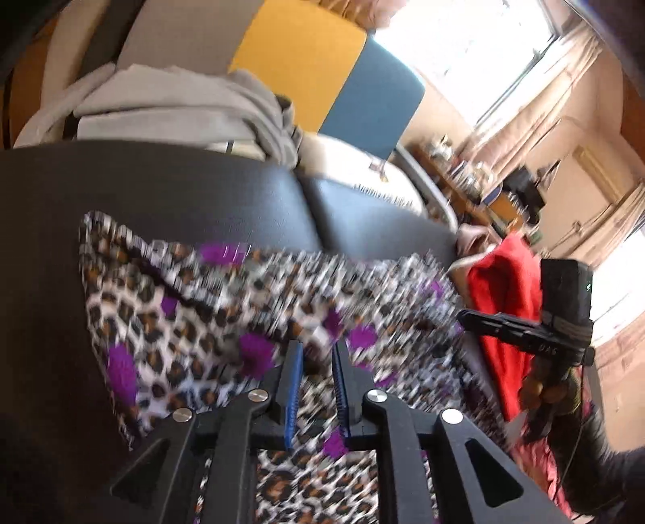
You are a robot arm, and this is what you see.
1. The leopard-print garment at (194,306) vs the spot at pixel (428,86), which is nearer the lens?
the leopard-print garment at (194,306)
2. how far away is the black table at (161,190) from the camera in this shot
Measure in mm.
approximately 204 mm
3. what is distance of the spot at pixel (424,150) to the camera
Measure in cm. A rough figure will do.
approximately 133 cm
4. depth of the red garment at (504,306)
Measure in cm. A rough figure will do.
approximately 40 cm
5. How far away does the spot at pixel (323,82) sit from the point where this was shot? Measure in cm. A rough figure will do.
approximately 65 cm
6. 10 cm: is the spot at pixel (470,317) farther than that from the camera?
yes
